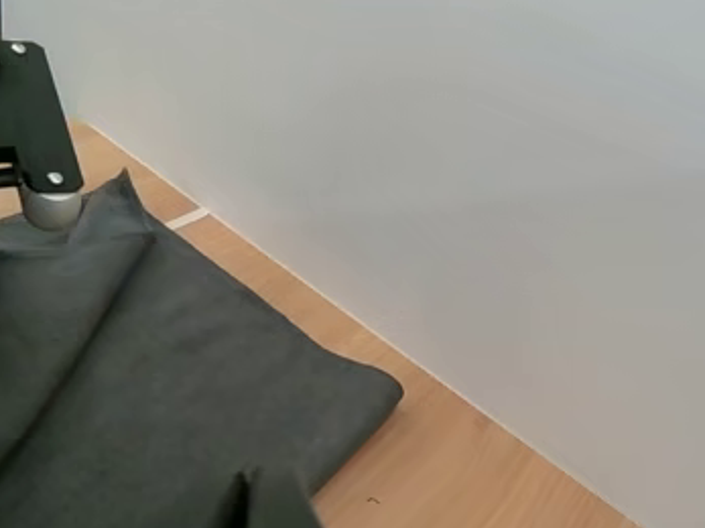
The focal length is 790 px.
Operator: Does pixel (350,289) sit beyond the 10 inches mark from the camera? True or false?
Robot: true
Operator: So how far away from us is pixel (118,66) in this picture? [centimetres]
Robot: 78.2 centimetres
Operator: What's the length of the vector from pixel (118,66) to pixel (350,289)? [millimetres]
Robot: 327 millimetres
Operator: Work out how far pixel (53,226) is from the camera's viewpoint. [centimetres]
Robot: 40.0 centimetres
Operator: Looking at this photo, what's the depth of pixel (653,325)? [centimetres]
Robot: 54.5 centimetres
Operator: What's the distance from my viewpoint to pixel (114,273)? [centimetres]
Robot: 65.7 centimetres
